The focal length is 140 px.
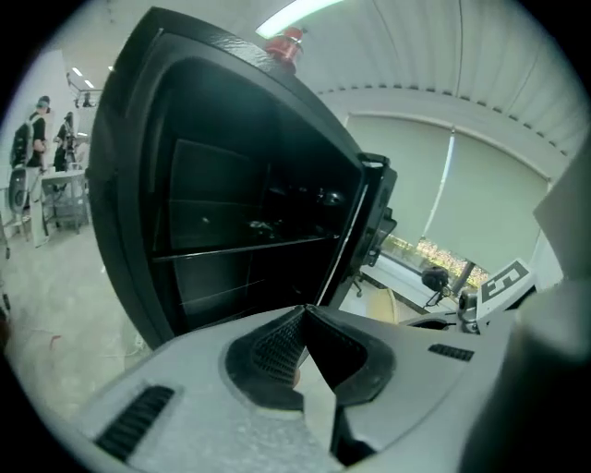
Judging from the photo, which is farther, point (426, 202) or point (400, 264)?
point (400, 264)

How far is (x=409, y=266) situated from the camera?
5.466 ft

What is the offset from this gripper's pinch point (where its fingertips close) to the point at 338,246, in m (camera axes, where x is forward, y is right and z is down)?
(0.193, 0.080, -0.031)

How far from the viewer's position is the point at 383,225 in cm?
162.0

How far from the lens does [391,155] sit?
1640 millimetres

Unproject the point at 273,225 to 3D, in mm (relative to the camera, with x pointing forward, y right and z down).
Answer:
(240, -43, -18)

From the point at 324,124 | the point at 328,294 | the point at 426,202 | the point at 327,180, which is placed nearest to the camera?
the point at 324,124

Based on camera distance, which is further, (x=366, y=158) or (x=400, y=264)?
(x=400, y=264)

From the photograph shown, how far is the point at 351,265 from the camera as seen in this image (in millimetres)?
314

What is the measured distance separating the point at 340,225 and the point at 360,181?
10.1 cm

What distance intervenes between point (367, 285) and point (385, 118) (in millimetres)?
2533

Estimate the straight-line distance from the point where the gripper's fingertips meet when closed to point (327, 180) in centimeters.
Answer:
25.6

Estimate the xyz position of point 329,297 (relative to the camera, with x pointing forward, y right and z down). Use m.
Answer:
(0.351, 0.081, 0.162)

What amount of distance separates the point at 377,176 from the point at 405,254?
2.068m

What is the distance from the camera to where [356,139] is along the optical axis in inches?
76.35

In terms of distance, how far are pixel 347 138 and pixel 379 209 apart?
0.162 meters

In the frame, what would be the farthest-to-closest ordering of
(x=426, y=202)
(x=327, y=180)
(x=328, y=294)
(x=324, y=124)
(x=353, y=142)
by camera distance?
1. (x=426, y=202)
2. (x=328, y=294)
3. (x=327, y=180)
4. (x=353, y=142)
5. (x=324, y=124)

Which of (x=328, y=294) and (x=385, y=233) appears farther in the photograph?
(x=385, y=233)

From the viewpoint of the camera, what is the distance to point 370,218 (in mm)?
270

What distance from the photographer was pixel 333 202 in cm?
29.0

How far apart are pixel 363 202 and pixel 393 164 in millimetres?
2075

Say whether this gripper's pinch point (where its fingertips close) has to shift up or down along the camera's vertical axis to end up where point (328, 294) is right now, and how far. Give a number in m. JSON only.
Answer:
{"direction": "down", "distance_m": 0.101}

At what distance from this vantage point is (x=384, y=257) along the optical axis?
185.7 cm

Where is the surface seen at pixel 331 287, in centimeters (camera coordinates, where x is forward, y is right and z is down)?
(34.3, 8.3, 13.3)

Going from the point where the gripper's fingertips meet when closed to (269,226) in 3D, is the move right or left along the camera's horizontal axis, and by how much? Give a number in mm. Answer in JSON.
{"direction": "left", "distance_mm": 58}

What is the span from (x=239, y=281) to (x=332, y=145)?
1.823 feet

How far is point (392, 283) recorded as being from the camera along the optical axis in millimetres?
1584
